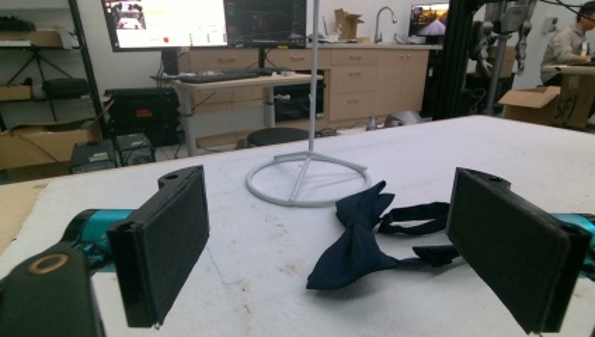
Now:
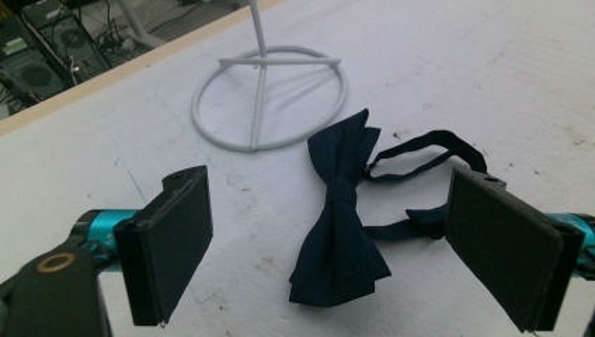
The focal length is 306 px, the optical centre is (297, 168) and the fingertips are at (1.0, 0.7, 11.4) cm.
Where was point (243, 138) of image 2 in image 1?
[283, 197]
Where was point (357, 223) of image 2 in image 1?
[371, 237]
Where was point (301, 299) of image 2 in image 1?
[316, 285]
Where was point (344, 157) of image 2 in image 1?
[364, 205]
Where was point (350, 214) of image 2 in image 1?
[366, 231]
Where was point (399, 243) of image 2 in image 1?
[407, 272]
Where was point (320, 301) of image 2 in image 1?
[333, 284]
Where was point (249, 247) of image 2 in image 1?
[275, 257]
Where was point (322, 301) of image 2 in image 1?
[334, 284]
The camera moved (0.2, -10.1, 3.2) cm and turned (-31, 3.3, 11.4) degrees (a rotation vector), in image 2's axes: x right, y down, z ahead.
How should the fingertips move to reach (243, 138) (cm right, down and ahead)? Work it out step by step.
Match in image 1: (283, 197)
Lens distortion: small
Without the rotation = (283, 197) rotated by (31, -3.3, -11.4) degrees = (251, 27)
Disparity in y = 27 - 138 = -111 px
Pixels from centre = 27 - 168 = -141 px
Depth = (focal length × move down - pixels from centre × move ahead) / disparity = (306 × (-10.1) - (-141) × 3.2) / (-111) = (-3090.6 - (-451.2)) / (-111) = -2639.4 / (-111) = 23.8 cm
Right of the camera = (x - centre x) × depth / focal length = (243 - 297) × 23.8 / 306 = -4.2 cm
Down from the camera = (y - centre y) × depth / focal length = (138 - 168) × 23.8 / 306 = -2.3 cm
Offset = (right, down, depth) - fingertips = (-4.2, -2.3, 23.8) - (1.0, 0.7, 11.4) = (-5.2, -3.0, 12.4) cm
Between the fingers? no
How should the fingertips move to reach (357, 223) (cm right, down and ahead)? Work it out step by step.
Match in image 1: (371, 237)
Lens distortion: small
Without the rotation = (371, 237) rotated by (31, -3.3, -11.4) degrees = (350, 53)
Disparity in y = 53 - 223 = -170 px
Pixels from centre = 53 - 168 = -115 px
Depth = (focal length × move down - pixels from centre × move ahead) / disparity = (306 × (-10.1) - (-115) × 3.2) / (-170) = (-3090.6 - (-368)) / (-170) = -2722.6 / (-170) = 16.0 cm
Right of the camera = (x - centre x) × depth / focal length = (357 - 297) × 16.0 / 306 = 3.1 cm
Down from the camera = (y - centre y) × depth / focal length = (223 - 168) × 16.0 / 306 = 2.9 cm
Offset = (right, down, depth) - fingertips = (3.1, 2.9, 16.0) - (1.0, 0.7, 11.4) = (2.1, 2.2, 4.6) cm
Between the fingers? no
